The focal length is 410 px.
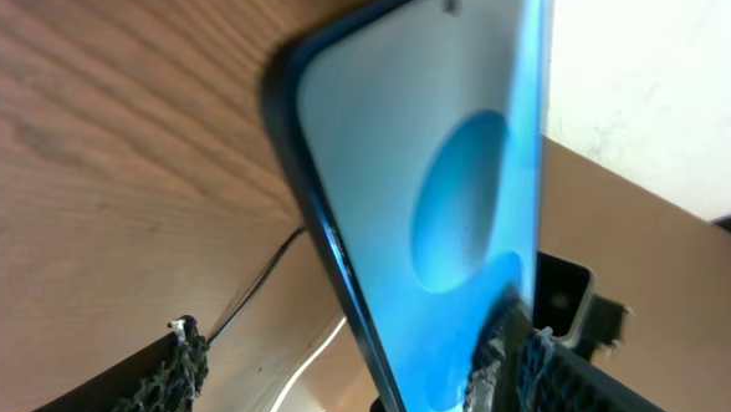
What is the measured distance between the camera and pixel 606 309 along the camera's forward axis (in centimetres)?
20.2

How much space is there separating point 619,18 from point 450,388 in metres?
0.469

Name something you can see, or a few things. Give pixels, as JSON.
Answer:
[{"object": "phone", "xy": [463, 174]}]

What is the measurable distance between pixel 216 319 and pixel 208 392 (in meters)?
0.117

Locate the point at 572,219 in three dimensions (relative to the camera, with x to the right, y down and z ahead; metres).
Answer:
(0.421, 0.028, 0.818)

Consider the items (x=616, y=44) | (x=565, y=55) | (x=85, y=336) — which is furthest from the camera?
(x=565, y=55)

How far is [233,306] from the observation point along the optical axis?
0.344m

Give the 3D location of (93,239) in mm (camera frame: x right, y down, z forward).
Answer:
(-139, 17, 205)

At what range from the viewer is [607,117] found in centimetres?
63.6

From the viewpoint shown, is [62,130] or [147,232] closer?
[62,130]

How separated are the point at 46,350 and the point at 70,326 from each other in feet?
0.054

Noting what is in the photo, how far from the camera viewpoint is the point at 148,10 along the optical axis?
0.163 m

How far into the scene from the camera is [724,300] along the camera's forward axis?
689 mm

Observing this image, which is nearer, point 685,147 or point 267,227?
point 267,227

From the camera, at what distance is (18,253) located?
17.9 cm

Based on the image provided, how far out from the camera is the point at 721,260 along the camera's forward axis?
69.9 centimetres

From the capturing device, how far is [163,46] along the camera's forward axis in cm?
17.6

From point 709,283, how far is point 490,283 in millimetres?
822
